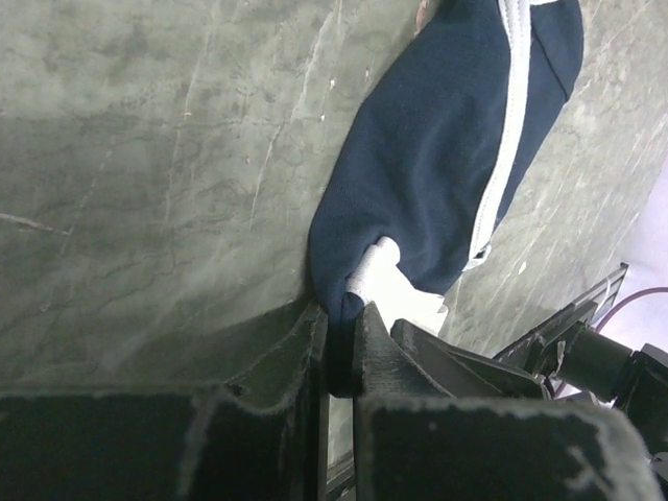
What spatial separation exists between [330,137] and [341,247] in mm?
34

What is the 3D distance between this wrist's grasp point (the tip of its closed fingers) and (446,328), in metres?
0.108

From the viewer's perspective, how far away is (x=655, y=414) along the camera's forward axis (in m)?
0.373

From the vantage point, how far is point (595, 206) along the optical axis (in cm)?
37.6

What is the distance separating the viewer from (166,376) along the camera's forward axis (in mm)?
119

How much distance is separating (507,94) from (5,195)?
150mm

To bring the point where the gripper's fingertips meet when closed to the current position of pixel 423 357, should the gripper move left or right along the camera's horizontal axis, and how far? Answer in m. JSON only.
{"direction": "right", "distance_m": 0.029}

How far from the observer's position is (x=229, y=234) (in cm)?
11.6

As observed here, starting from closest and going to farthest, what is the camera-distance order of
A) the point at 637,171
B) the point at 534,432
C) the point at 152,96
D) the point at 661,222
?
the point at 534,432
the point at 152,96
the point at 637,171
the point at 661,222

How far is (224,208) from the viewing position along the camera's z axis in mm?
112

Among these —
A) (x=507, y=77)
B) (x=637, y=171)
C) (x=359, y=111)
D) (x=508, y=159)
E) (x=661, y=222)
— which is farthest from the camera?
(x=661, y=222)

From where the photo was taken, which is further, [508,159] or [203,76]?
[508,159]

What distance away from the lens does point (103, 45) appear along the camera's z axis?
81mm

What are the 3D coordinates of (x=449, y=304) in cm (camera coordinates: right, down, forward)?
(6.0, 2.8, 22.9)

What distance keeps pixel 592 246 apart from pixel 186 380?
425 mm

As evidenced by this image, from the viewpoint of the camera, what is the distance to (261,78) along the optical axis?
0.105 m

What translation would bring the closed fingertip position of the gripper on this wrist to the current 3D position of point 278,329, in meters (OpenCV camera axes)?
(-0.022, 0.006, -0.007)

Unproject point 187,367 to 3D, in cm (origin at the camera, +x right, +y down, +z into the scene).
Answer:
(-3.9, 3.1, 12.3)

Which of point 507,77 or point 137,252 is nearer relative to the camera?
point 137,252

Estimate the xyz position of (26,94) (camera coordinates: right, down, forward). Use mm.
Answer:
(-50, -25, 77)

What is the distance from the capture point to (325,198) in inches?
5.34

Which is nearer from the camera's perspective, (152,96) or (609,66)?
(152,96)

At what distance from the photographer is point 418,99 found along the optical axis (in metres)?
0.140

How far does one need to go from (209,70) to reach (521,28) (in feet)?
0.375

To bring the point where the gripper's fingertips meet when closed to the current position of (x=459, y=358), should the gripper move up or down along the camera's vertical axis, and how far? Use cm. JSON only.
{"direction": "down", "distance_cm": 2.6}

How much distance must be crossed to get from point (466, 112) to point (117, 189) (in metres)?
0.111
